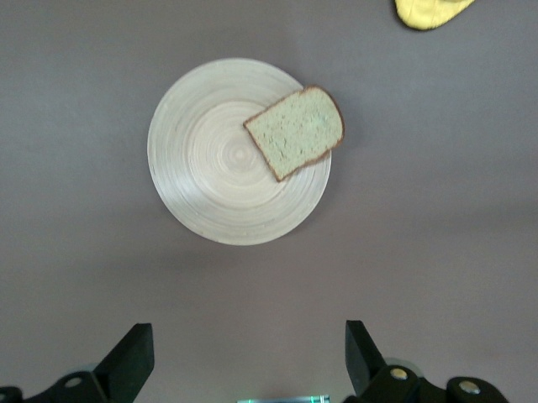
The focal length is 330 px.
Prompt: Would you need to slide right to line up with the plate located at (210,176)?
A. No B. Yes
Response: A

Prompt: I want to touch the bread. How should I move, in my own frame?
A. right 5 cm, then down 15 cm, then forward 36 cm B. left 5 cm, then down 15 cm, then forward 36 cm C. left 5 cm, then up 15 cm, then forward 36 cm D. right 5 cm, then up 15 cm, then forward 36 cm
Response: D

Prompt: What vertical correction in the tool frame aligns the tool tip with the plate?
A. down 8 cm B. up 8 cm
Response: B

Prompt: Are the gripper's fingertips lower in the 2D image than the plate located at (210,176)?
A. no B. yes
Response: B

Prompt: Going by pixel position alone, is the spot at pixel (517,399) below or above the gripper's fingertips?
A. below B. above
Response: A

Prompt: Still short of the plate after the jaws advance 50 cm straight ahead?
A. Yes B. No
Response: B

